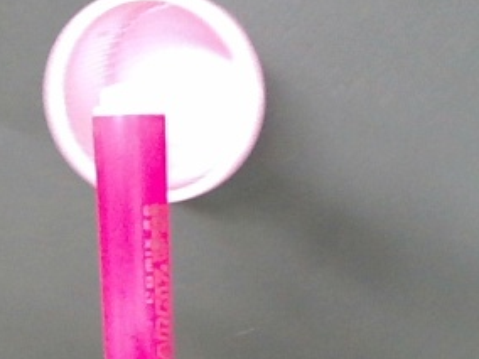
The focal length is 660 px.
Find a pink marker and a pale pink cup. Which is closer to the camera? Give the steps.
Pink marker: pixel (127, 142), depth ≈ 12.8 cm
Pale pink cup: pixel (161, 41), depth ≈ 35.6 cm
Compare the depths: 12.8 < 35.6
Closer: pink marker
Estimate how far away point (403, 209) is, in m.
0.379
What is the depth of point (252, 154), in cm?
37.7
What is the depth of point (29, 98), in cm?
37.8
